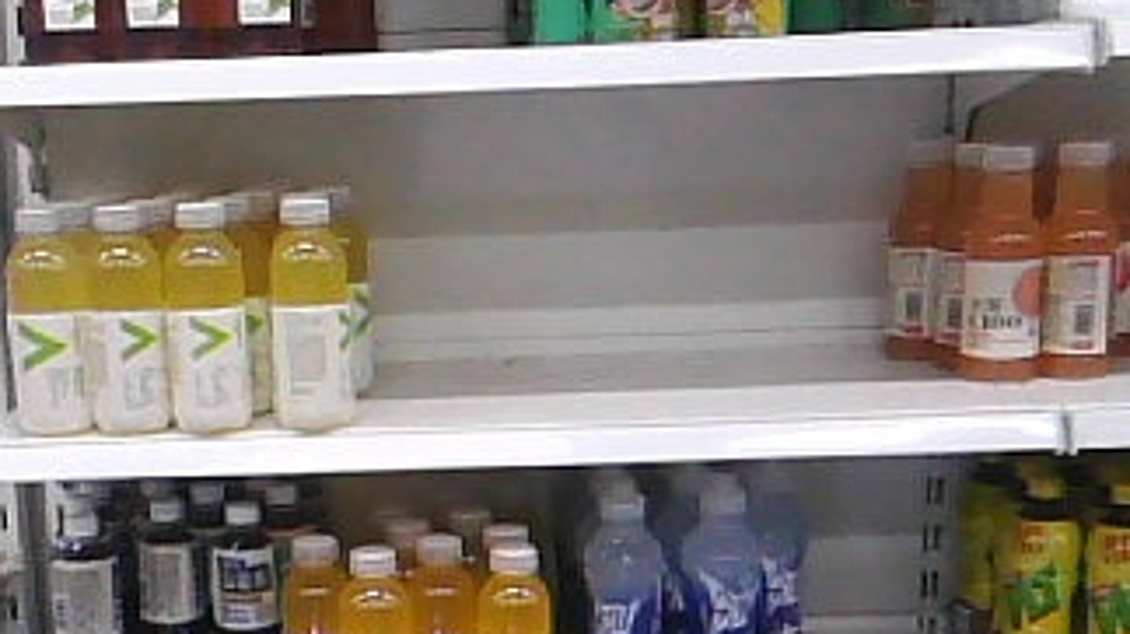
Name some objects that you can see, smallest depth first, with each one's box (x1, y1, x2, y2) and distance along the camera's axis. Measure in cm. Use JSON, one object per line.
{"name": "orange juice bottle", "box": [959, 144, 1046, 382], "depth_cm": 144.3}
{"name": "orange juice bottle", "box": [1039, 140, 1120, 378], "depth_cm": 144.7}
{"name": "orange juice bottle", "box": [885, 140, 955, 361], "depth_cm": 155.8}

